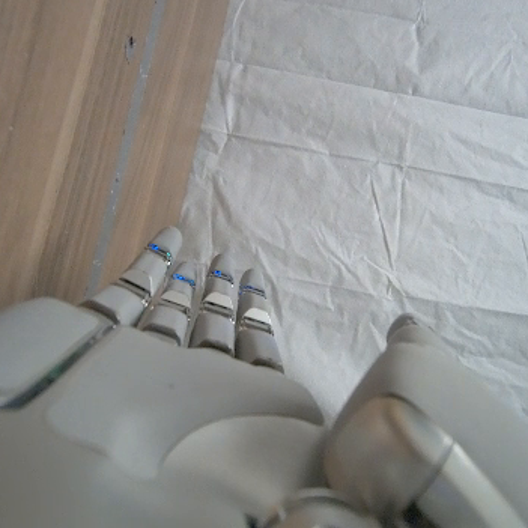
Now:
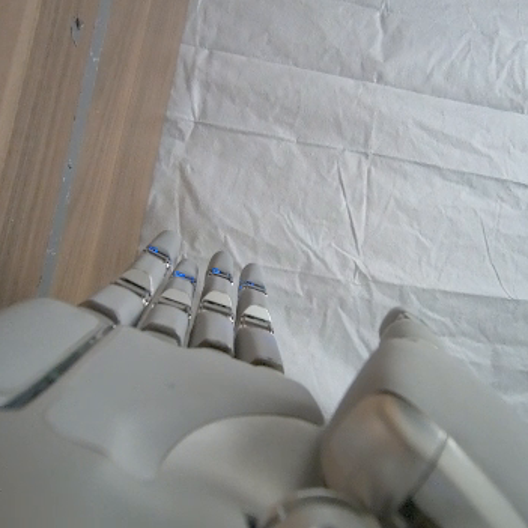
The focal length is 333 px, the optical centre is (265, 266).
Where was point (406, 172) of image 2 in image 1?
[443, 185]
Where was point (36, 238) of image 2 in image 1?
[85, 250]
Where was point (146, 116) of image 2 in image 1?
[184, 129]
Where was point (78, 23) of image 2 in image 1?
[132, 41]
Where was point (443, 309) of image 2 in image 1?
[480, 328]
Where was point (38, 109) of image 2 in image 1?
[93, 124]
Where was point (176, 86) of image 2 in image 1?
[211, 100]
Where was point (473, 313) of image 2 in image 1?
[513, 333]
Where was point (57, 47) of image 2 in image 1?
[113, 65]
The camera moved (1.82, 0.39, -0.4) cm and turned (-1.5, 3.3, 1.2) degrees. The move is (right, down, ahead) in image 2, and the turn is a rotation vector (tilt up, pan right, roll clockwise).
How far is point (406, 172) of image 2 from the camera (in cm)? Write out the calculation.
In image 1: (443, 185)
Lens distortion: small, but non-square pixels can throw off triangulation
Depth ≈ 57.8 cm
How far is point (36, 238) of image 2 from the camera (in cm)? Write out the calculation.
In image 1: (85, 250)
Lens distortion: small
With the camera's turn undone = (85, 250) rotated by (1.5, -3.3, -1.2) degrees = (59, 245)
Shift in x = 59 − 36 = 23 px
Pixels from centre = 59 − 265 = -206 px
Depth = (focal length × move right − pixels from centre × move ahead) / shift = (333 × 1.82 − (-206) × (-0.4)) / 23 = (606.06 − 82.4) / 23 = 523.66 / 23 = 22.8 cm
